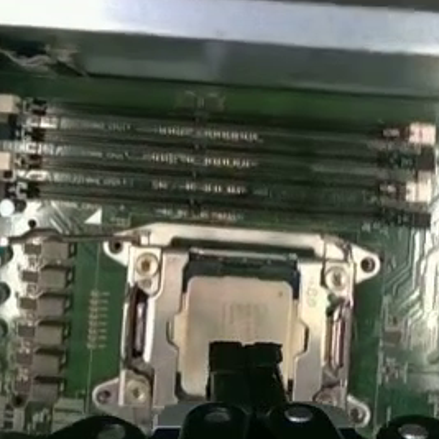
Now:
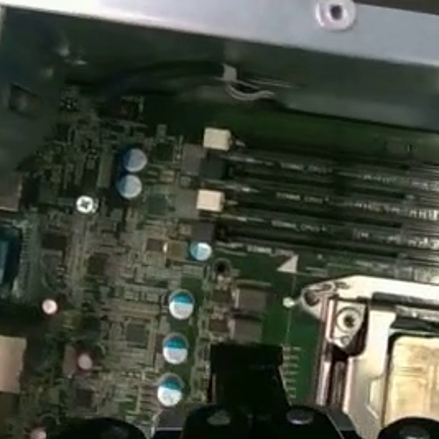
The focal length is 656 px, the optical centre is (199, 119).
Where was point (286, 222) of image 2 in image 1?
[90, 178]
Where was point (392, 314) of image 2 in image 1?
[185, 257]
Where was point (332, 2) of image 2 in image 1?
out of view
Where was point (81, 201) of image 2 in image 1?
out of view
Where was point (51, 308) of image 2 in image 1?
out of view
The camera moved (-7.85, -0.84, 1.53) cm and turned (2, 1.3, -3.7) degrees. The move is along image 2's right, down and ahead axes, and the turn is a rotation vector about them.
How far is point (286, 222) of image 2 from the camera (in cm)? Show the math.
In image 1: (90, 178)
Lens distortion: small
Corrected for the turn = (90, 178) rotated by (-2, -1.3, 3.7) degrees = (70, 194)
Disparity in x = 70 - 286 = -216 px
Pixels from centre = 70 - 199 = -129 px
Depth = (focal length * move right - pixels from centre * move ahead) / disparity = (656 * (-7.85) - (-129) * 1.53) / (-216) = (-5149.6 - (-197.37)) / (-216) = -4952.23 / (-216) = 22.9 cm
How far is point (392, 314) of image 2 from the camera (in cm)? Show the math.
In image 1: (185, 257)
Lens distortion: small
Corrected for the turn = (185, 257) rotated by (-2, -1.3, 3.7) degrees = (160, 280)
Disparity in x = 160 - 392 = -232 px
Pixels from centre = 160 - 199 = -39 px
Depth = (focal length * move right - pixels from centre * move ahead) / disparity = (656 * (-7.85) - (-39) * 1.53) / (-232) = (-5149.6 - (-59.67)) / (-232) = -5089.93 / (-232) = 21.9 cm
